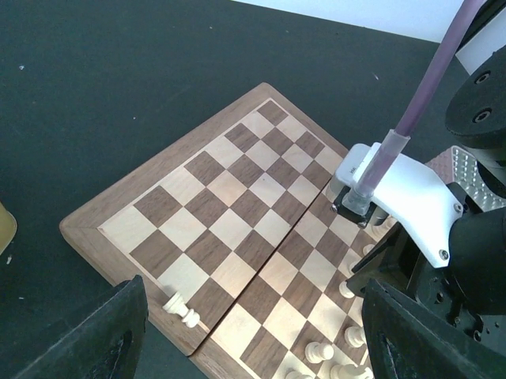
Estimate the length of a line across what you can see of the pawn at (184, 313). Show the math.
Physical size ≈ 2.8 cm
Edge pixels: (169, 299), (195, 324)
Size in the image = √((195 - 169)² + (324 - 299)²) = 36 px
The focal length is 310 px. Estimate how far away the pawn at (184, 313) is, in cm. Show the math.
Distance = focal length × physical size / size in the image = 310 × 2.8 / 36 = 24.1 cm
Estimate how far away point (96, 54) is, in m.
0.358
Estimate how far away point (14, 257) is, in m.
0.237
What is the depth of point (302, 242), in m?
0.303
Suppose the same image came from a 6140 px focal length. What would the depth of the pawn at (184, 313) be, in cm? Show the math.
Distance = focal length × physical size / size in the image = 6140 × 2.8 / 36 = 477.6 cm
